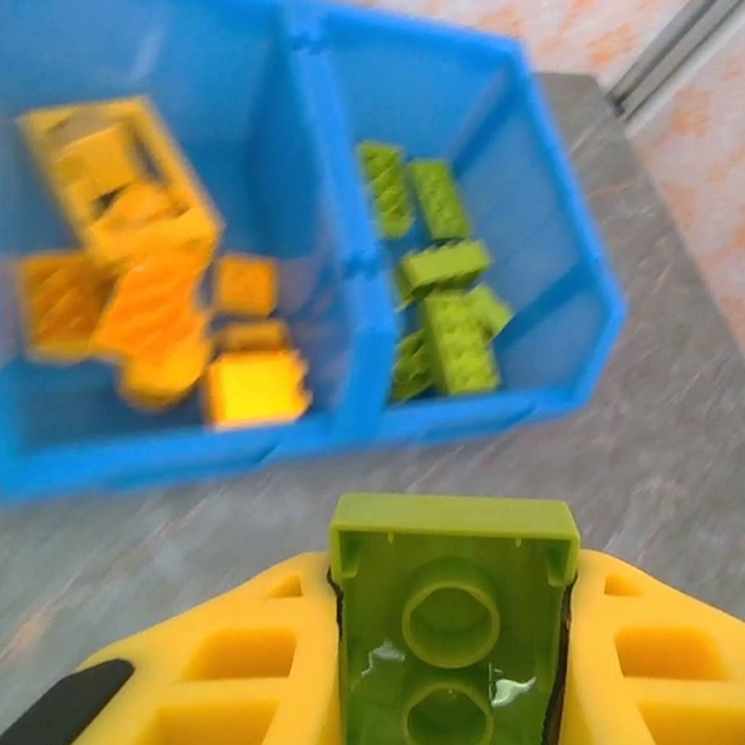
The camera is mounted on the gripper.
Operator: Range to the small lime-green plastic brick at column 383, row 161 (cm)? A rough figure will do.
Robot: That's 44 cm.
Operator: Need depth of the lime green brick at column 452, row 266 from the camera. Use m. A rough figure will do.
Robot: I'd say 0.42 m.
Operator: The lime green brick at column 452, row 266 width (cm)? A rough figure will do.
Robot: Looks like 3 cm.
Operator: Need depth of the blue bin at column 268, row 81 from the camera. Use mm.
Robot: About 361 mm from the camera.
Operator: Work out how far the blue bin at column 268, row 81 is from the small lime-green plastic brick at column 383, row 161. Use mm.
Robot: ~101 mm
